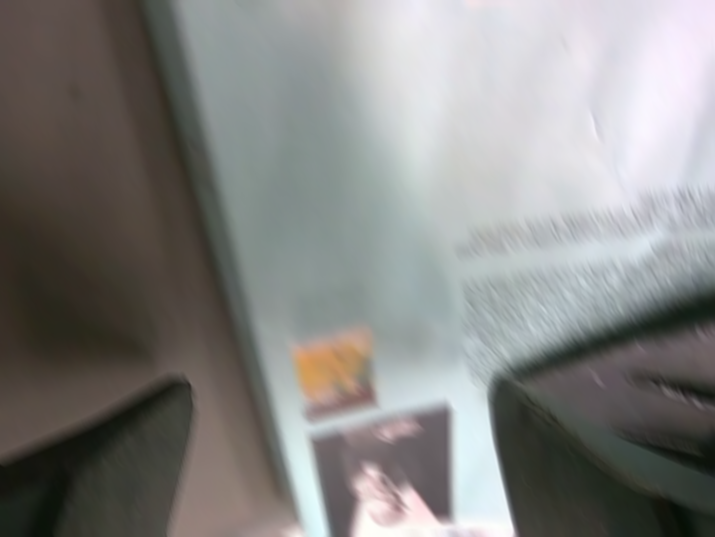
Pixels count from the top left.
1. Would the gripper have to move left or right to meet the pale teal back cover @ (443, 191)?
Right
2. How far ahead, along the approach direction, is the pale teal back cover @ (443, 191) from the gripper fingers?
1.3 inches
